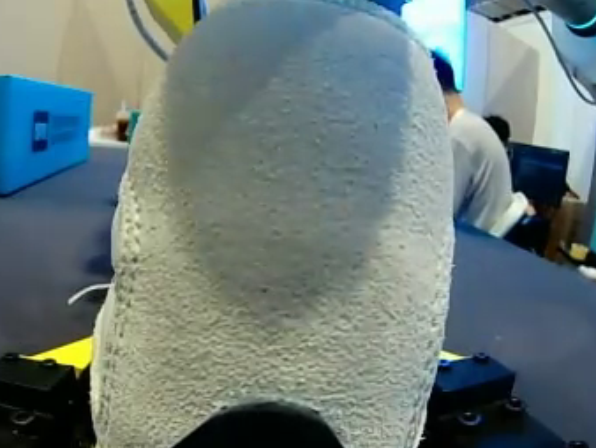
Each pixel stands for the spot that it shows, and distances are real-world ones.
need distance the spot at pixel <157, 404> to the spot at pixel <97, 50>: The distance separating the spot at pixel <157, 404> and the spot at pixel <97, 50> is roughly 277.4 cm.
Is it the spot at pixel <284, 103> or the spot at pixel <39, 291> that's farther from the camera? Comparing how far the spot at pixel <284, 103> and the spot at pixel <39, 291> are from the camera, the farther is the spot at pixel <39, 291>.
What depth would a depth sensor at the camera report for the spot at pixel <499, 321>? The picture puts the spot at pixel <499, 321> at a depth of 23.1 cm.
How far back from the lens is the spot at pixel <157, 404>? In this image, the depth of the spot at pixel <157, 404> is roughly 5.5 cm.
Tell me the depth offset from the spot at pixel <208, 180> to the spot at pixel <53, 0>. The depth gap between the spot at pixel <208, 180> and the farther spot at pixel <53, 0> is 182.9 cm.
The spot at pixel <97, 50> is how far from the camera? The spot at pixel <97, 50> appears at a camera distance of 213.1 cm.
